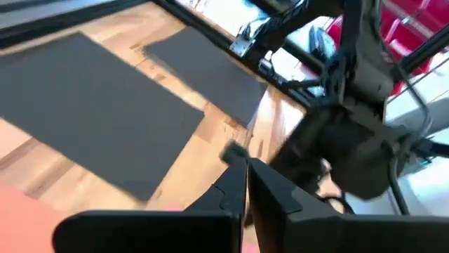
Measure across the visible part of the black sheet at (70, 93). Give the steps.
Actual size ~ 30.1 cm
Edges: (9, 55), (175, 159)
Size in the image = sqrt((175 - 9)**2 + (159 - 55)**2) = 196 px
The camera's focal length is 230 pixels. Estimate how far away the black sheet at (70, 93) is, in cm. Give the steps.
Distance from the camera = focal length * actual size / size in the image = 230 * 30.1 / 196 = 35.3 cm
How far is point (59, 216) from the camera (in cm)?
25.8
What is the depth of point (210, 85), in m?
0.570
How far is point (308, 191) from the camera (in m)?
0.260
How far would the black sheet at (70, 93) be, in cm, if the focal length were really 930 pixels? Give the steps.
Distance from the camera = focal length * actual size / size in the image = 930 * 30.1 / 196 = 142.8 cm
